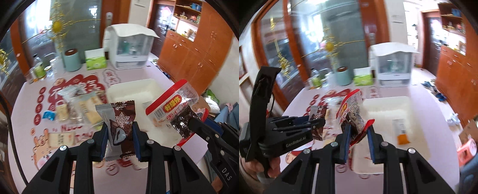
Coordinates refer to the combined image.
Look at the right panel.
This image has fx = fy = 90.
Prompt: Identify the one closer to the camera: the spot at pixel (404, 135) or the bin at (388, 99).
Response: spot at pixel (404, 135)

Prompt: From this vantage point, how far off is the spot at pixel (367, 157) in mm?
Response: 298

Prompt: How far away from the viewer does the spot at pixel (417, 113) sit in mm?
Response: 404

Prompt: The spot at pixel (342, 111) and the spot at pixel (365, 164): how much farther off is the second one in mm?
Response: 139

